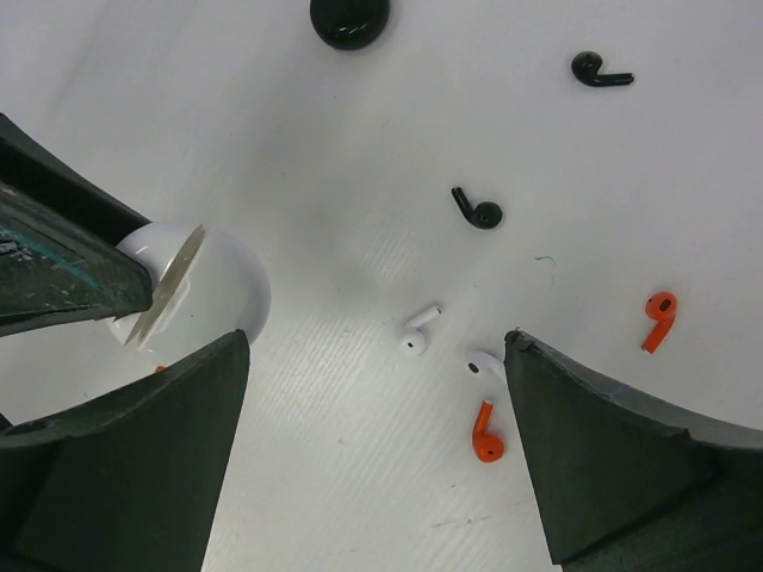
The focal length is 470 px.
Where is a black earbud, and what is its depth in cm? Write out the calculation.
Pixel: (587, 64)
Endpoints: (574, 59), (618, 85)
Size in the image = sqrt((618 - 574)**2 + (85 - 59)**2) = 51 px
True size ~ 2.7 cm
Distance = focal length * true size / size in the image = 470 * 2.7 / 51 = 24.9 cm
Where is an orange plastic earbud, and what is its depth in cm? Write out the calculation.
Pixel: (663, 304)
Endpoints: (657, 347), (662, 292)
Size in the image = sqrt((662 - 657)**2 + (347 - 292)**2) = 55 px
True size ~ 2.8 cm
Distance = focal length * true size / size in the image = 470 * 2.8 / 55 = 23.9 cm
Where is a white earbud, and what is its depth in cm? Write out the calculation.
Pixel: (414, 342)
Endpoints: (408, 354), (426, 309)
Size in the image = sqrt((426 - 408)**2 + (354 - 309)**2) = 48 px
True size ~ 2.8 cm
Distance = focal length * true size / size in the image = 470 * 2.8 / 48 = 27.4 cm
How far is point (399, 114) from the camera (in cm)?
27.8
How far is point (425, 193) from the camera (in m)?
0.273
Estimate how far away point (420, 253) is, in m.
0.272
